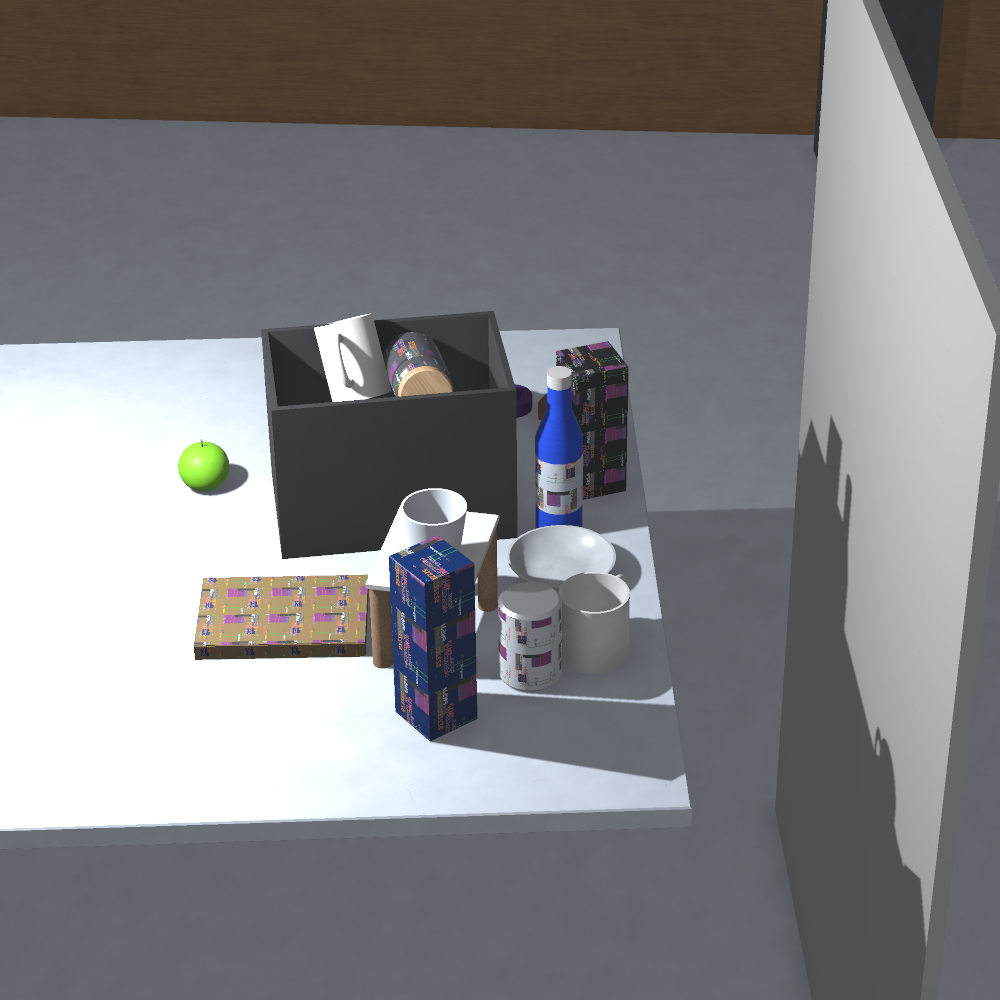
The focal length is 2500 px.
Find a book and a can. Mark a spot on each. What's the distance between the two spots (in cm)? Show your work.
Book: pixel (282, 617), depth ~ 301.0 cm
Can: pixel (530, 636), depth ~ 286.8 cm
Gap across the image ~ 29.7 cm
Depth gap = 301.0 - 286.8 = 14.2 cm
Total distance = sqrt(gap across the image**2 + depth gap**2) = sqrt(29.7**2 + 14.2**2) = 32.9 cm
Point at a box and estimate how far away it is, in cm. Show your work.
Position in the image: (433, 637)
Opposite edges: (430, 538), (439, 736)
Apparent span = sqrt((439 - 430)**2 + (736 - 538)**2) = 198 px
Actual span ~ 23.4 cm
Distance = focal length * actual span / apparent span = 2500 * 23.4 / 198 = 295.5 cm
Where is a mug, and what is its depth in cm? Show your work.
Position in the image: (352, 359)
Opposite edges: (343, 320), (362, 399)
Apparent span = sqrt((362 - 343)**2 + (399 - 320)**2) = 81 px
Actual span ~ 10.2 cm
Distance = focal length * actual span / apparent span = 2500 * 10.2 / 81 = 314.8 cm
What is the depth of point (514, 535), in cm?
317.7
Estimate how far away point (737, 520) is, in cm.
487.2
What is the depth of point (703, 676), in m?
4.462
